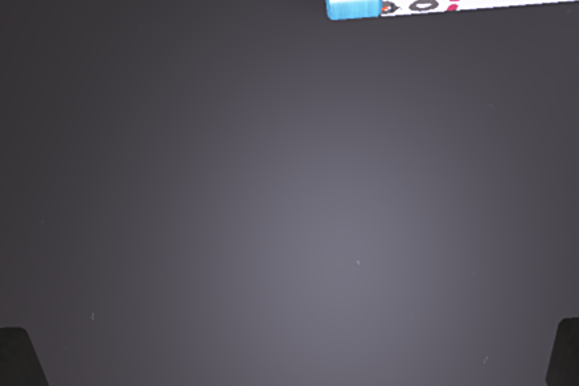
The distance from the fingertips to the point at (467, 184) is 111mm.
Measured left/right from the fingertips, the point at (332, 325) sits 7mm to the right.
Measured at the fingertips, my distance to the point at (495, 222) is 121mm.
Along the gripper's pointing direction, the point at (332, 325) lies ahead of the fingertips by 92mm.
